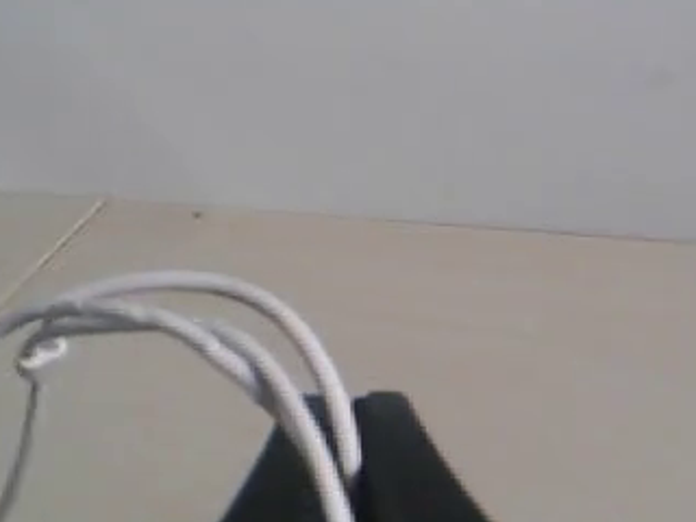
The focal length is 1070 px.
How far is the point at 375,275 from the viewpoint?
2.546 feet

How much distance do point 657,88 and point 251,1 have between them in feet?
0.929

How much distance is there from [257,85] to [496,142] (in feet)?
0.623

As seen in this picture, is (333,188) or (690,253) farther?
(333,188)

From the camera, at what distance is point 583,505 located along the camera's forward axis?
1.881 ft

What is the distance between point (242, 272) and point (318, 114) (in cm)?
14.0

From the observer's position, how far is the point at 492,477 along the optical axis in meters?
0.604

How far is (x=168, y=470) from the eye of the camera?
0.684 meters

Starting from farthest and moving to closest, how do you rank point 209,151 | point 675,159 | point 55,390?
point 209,151, point 55,390, point 675,159

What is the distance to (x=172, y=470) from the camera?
68.3cm

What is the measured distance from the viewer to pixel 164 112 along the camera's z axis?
0.861 meters

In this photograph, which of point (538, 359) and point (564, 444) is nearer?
point (564, 444)

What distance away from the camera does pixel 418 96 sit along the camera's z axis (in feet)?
2.375

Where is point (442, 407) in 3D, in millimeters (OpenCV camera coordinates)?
(57, 88, 656)

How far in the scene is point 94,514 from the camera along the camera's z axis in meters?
0.673

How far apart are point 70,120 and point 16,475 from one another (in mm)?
335

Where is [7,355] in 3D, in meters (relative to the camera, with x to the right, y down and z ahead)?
(-0.263, 0.072, 0.834)

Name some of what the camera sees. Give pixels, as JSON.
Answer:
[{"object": "cable", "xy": [257, 327]}]
